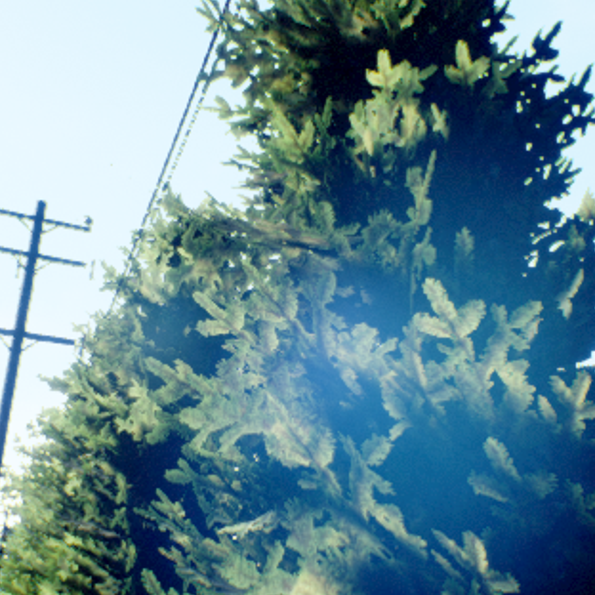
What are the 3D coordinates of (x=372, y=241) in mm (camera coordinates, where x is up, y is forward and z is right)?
(260, 3008, 347)

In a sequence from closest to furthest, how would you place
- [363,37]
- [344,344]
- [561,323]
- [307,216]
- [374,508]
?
[374,508]
[344,344]
[561,323]
[307,216]
[363,37]

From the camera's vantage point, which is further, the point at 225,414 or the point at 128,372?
the point at 128,372

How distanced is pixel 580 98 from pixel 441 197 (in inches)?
45.2

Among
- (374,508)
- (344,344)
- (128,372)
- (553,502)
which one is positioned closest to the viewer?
(374,508)

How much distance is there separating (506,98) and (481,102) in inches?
20.4

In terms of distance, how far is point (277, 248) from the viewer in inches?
149

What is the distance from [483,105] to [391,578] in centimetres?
239

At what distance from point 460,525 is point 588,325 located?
4.61ft

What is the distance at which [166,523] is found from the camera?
3.13 m

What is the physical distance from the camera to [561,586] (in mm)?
2150

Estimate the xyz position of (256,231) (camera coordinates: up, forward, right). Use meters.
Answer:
(0.37, 3.54, -0.25)

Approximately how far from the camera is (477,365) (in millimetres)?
2361

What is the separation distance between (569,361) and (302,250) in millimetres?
1602

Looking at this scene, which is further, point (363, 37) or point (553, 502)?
point (363, 37)

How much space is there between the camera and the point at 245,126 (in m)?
4.81

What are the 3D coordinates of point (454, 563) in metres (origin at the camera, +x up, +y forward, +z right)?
(-1.14, 2.62, 0.66)

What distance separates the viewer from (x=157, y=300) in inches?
355

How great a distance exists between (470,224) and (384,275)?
0.96 metres

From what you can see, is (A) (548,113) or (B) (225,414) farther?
(A) (548,113)

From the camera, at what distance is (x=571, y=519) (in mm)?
2000

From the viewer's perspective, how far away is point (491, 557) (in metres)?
2.07

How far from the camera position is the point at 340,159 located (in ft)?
11.7
